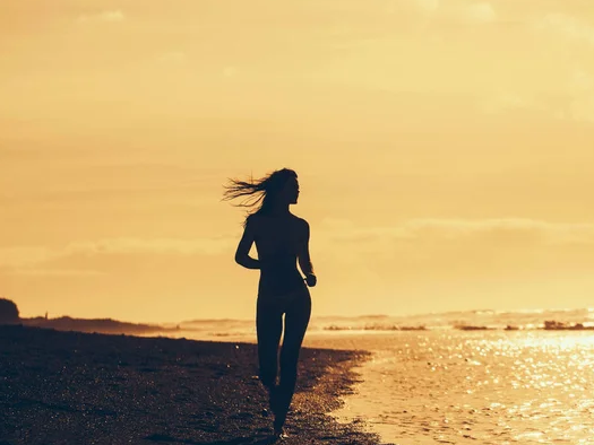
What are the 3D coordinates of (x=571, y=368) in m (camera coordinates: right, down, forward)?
(6.97, 3.72, 26.42)

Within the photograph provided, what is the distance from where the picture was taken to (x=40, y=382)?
50.9 feet

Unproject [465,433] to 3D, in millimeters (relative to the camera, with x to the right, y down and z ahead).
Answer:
(2166, 2711, 13375)

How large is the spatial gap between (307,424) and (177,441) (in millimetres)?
2530

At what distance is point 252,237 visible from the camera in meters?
12.3

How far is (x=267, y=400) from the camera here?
55.1ft

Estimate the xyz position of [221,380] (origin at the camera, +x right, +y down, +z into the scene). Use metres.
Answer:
(-1.45, 3.02, 19.90)

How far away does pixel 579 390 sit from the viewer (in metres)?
19.8

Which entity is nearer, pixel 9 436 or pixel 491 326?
pixel 9 436

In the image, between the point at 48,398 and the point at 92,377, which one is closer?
the point at 48,398

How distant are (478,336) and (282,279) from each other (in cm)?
4668

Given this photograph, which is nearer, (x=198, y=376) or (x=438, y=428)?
(x=438, y=428)

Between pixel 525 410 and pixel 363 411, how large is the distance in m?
2.49

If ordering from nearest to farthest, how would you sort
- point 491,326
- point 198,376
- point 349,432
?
1. point 349,432
2. point 198,376
3. point 491,326

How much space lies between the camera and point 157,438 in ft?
38.6

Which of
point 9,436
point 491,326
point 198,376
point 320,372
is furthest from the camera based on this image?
point 491,326

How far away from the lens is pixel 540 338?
5215 cm

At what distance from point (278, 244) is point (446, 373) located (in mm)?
13662

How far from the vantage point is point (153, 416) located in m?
13.5

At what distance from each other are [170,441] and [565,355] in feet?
79.3

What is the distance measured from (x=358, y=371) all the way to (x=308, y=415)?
12.1 m

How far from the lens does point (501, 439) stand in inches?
498

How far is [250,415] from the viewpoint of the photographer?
47.6ft
